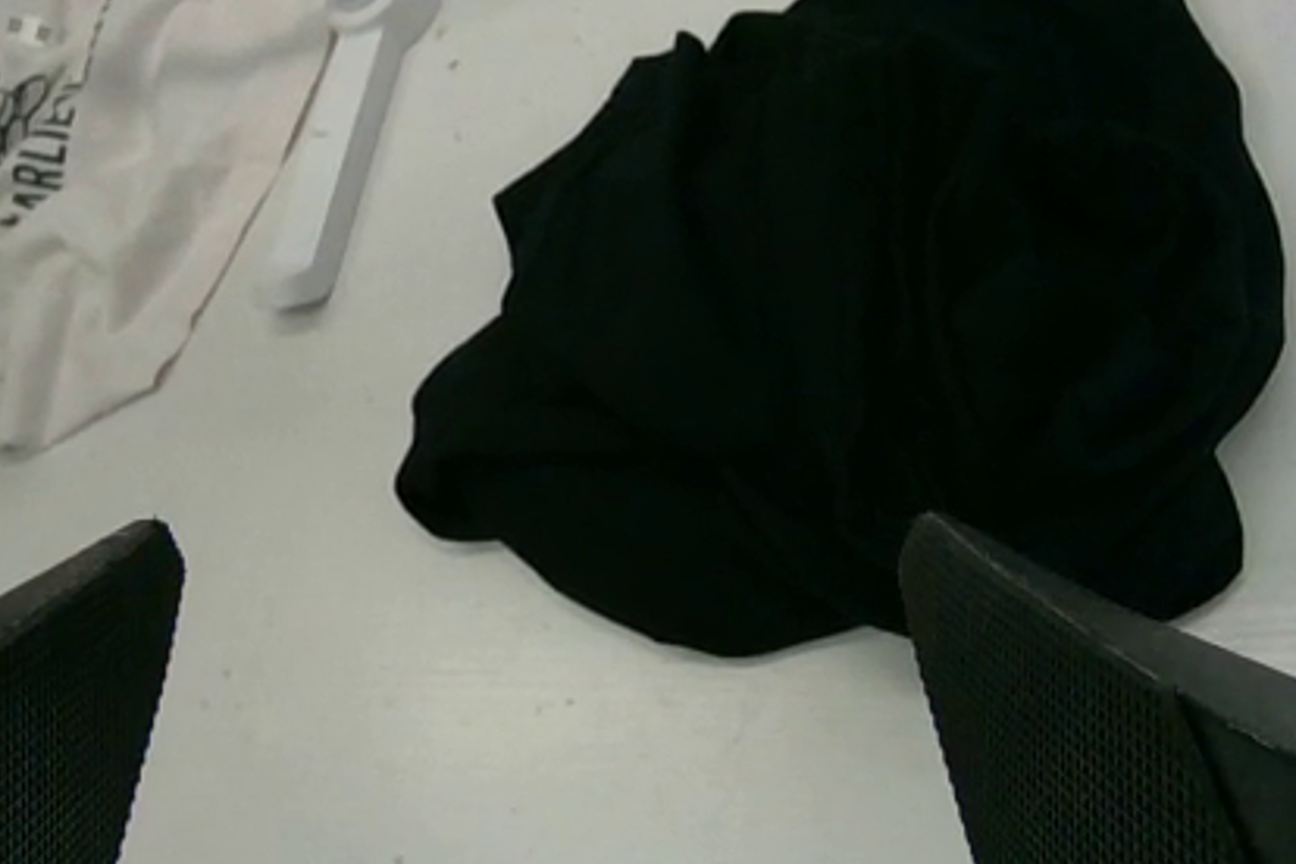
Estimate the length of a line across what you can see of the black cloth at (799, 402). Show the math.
True size ≈ 28.1 cm
Edges: (534, 561), (1241, 140)
Apparent size = √((1241 − 534)² + (561 − 140)²) = 823 px
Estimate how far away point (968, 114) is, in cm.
38.5
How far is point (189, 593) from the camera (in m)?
0.560
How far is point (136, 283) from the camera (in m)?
0.656
